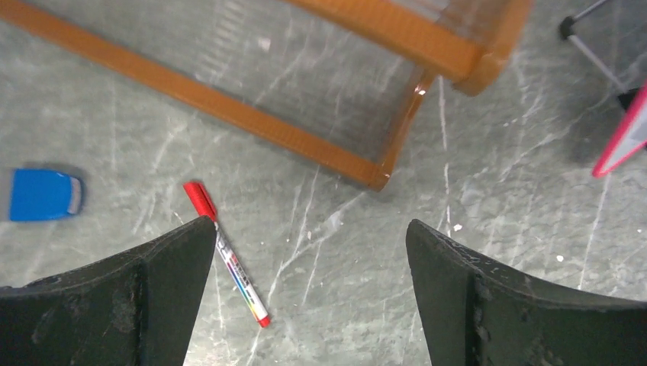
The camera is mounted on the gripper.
Moving forward 20 cm along where it's aimed, does the hand stay short of the red marker seen at 194,187? (yes/no)
No.
Would the gripper have to move left or right to meet the red marker seen at 194,187?
Left.
Along the gripper's forward direction, how far do the fingertips have left to the blue eraser seen at 41,194?
Around 7.9 cm.
How far does the blue eraser seen at 41,194 sit to either side of the jaws?
Left by 22.4 cm.
